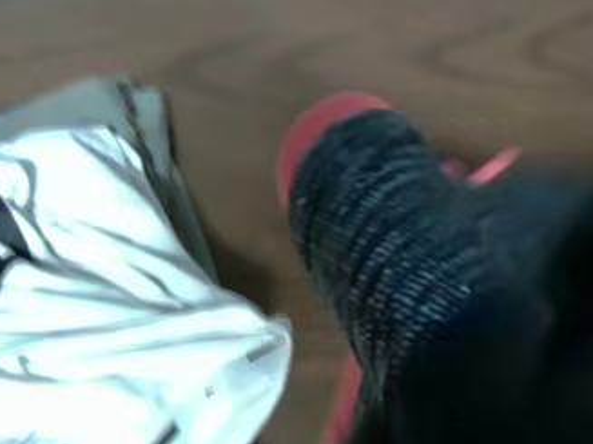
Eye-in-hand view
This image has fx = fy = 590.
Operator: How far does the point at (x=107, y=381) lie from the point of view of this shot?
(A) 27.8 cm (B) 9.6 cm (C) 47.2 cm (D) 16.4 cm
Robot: A
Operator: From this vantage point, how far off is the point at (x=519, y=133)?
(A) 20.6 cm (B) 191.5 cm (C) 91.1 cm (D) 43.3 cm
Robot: D
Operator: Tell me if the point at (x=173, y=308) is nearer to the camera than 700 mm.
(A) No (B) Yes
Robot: B
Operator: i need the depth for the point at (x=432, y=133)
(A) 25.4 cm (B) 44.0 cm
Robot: B
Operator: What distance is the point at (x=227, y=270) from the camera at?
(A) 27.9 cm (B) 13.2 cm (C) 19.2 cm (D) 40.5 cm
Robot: D
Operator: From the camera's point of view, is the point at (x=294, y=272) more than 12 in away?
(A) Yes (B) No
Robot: A
